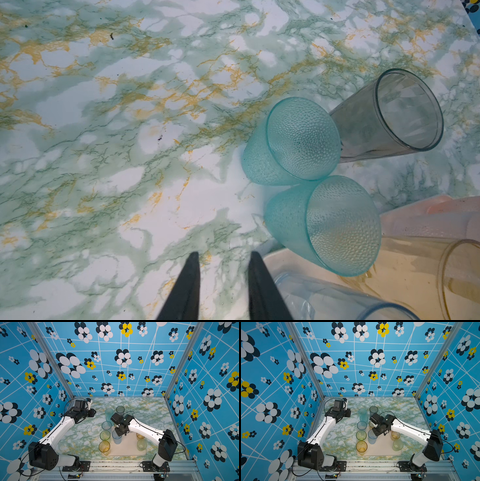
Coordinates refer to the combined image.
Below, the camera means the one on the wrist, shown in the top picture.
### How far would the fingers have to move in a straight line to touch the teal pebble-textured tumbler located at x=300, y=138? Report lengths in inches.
Something like 5.8 inches.

